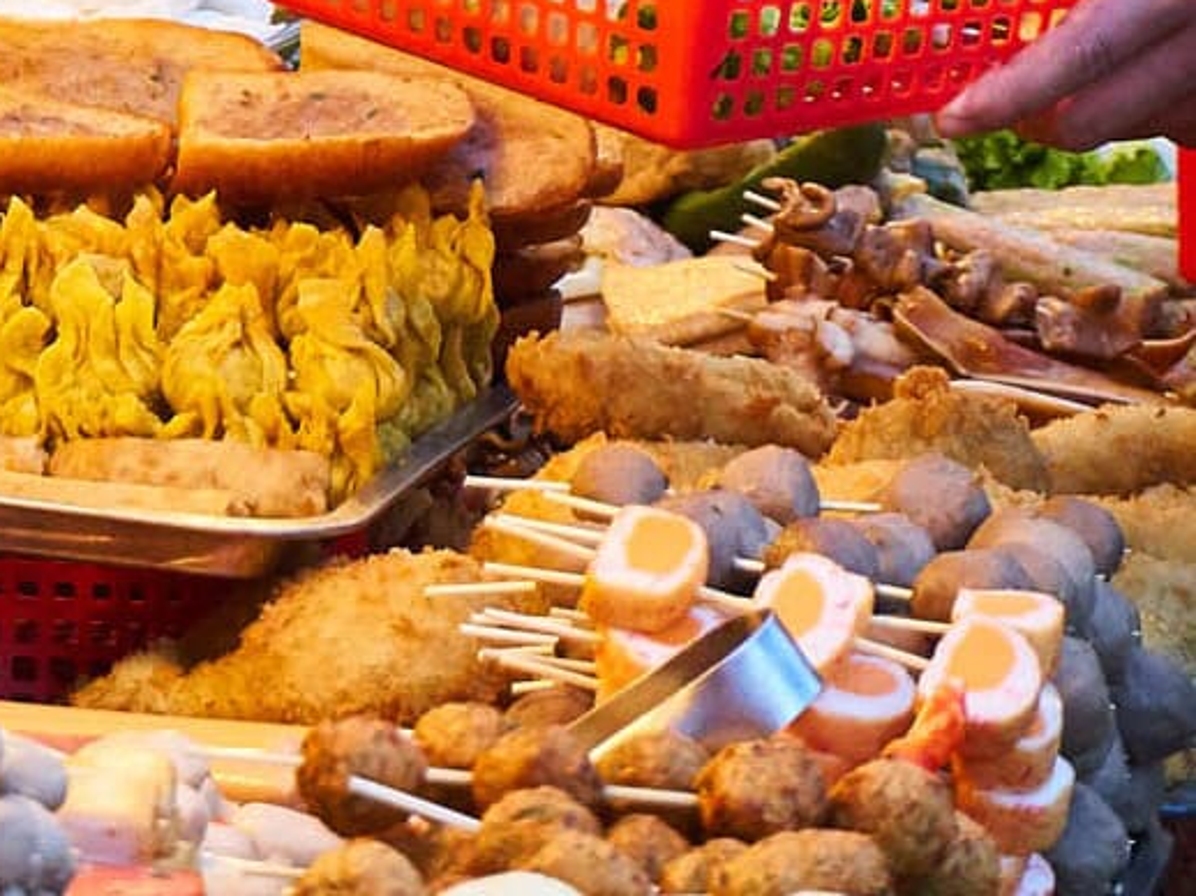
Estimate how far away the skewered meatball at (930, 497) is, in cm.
220.5
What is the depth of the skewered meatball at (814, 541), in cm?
214.9
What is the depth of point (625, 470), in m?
2.203
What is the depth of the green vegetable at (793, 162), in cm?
273.9
